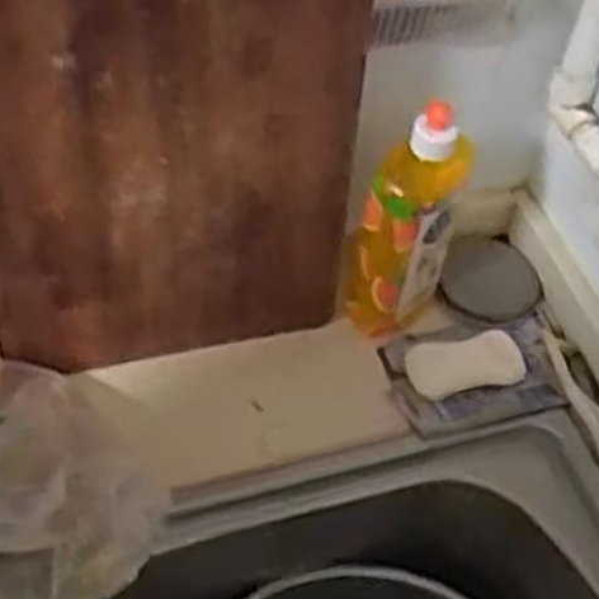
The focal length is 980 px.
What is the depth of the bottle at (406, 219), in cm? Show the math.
Endpoints: (441, 99), (368, 337)
True span ≈ 18.1 cm
Apparent span = √((441 − 368)² + (337 − 99)²) = 249 px
Depth = focal length × true span ÷ apparent span = 980 × 18.1 ÷ 249 = 71.2 cm
